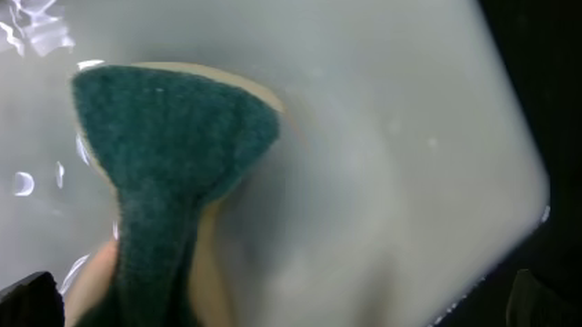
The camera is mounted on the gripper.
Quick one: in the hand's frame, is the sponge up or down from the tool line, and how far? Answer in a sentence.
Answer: The TCP, moving up or down in the tool frame to center on the sponge, needs to go 3 centimetres up.
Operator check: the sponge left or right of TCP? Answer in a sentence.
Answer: Relative to the gripper, the sponge is on the left.
